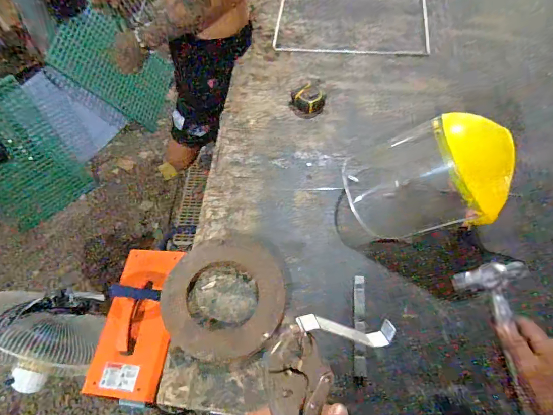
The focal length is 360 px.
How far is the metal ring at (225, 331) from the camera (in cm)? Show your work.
Opposite edges: (160, 299), (287, 299)
Real span ≈ 25.5 cm
Apparent span = 287 − 160 = 127 px
Distance = focal length × real span / apparent span = 360 × 25.5 / 127 = 72.3 cm
